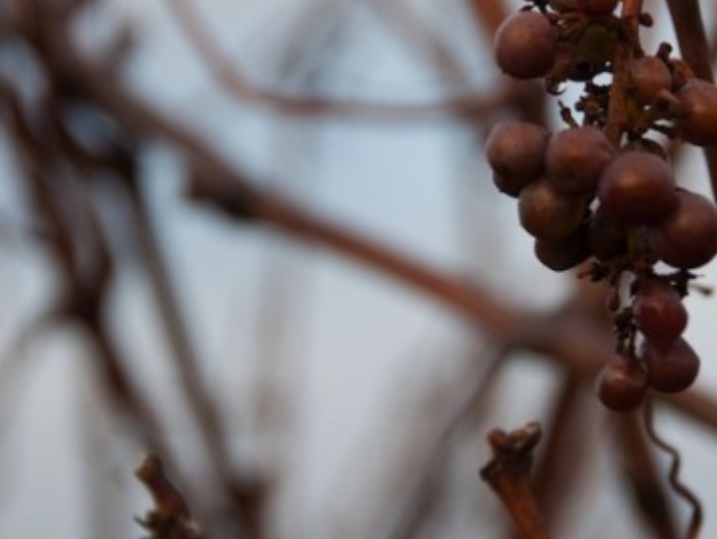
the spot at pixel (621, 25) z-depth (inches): 14
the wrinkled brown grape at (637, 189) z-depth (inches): 14
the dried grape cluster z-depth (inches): 14
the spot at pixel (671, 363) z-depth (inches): 15
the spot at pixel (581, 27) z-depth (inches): 15
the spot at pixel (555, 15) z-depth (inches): 15
